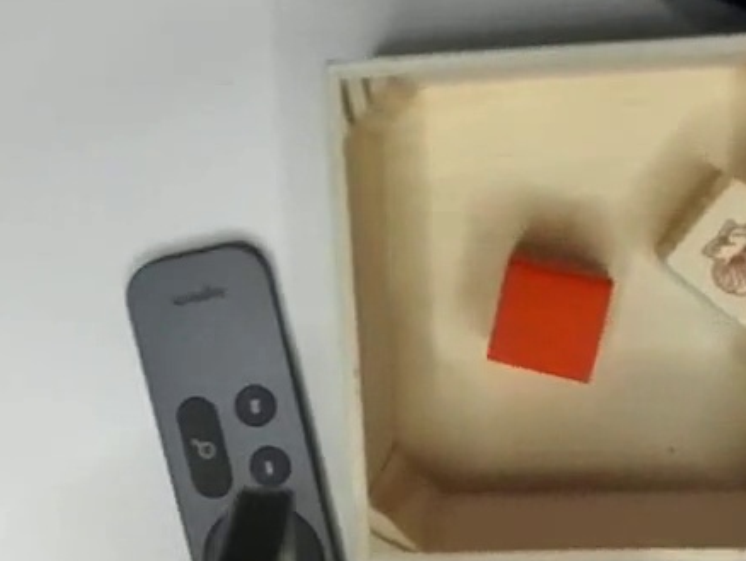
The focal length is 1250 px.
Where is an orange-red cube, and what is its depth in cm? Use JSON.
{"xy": [556, 297], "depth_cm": 34.3}
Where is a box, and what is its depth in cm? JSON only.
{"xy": [549, 147], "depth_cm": 36.4}
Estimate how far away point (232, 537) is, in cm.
14.0
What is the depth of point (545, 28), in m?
0.360
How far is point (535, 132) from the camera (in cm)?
36.4
